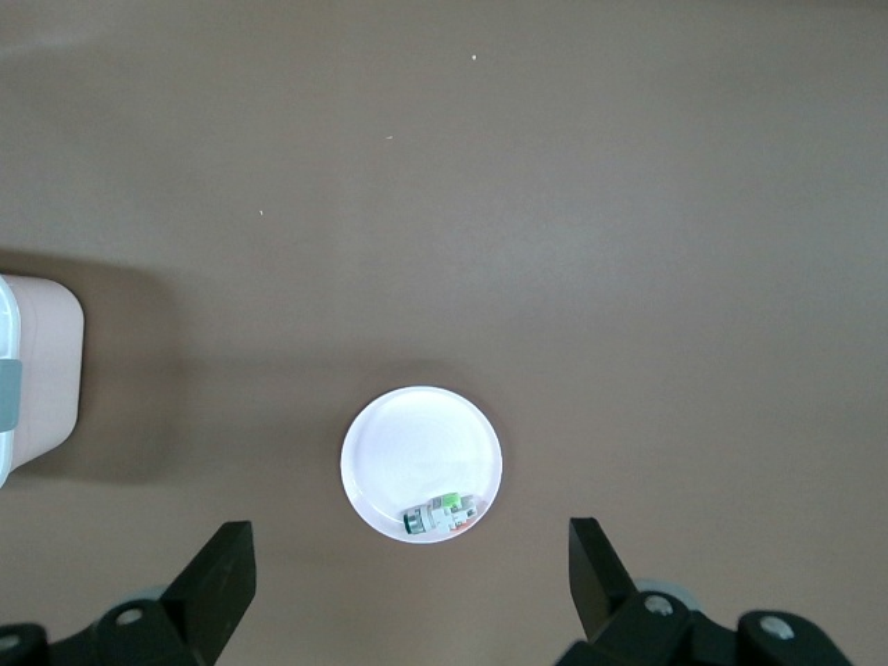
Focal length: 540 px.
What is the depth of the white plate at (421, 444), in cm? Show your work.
Physical span ≈ 18.2 cm
Edge pixels: (365, 521), (476, 410)
Span in pixels = √((476 − 365)² + (521 − 410)²) = 157 px
Depth = focal length × physical span / span in pixels = 540 × 18.2 / 157 = 62.6 cm
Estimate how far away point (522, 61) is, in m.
0.59
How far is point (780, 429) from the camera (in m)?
0.63
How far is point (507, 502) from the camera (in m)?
0.63
